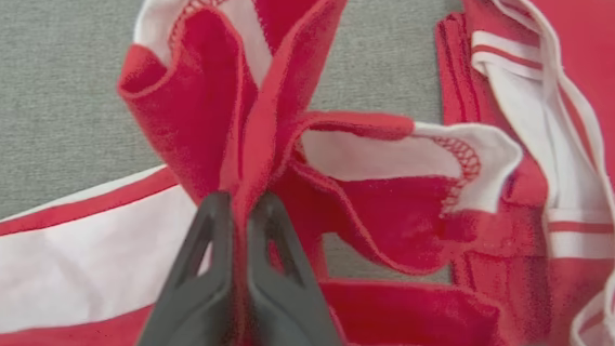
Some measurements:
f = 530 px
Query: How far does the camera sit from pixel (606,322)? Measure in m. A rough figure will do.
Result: 0.16 m
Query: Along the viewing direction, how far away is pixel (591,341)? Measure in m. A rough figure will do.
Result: 0.16 m
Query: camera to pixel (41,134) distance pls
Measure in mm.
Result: 214 mm
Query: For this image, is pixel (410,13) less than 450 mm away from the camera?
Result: yes
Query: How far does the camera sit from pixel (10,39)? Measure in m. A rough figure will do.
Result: 0.23 m
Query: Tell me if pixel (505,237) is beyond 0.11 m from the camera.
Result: yes
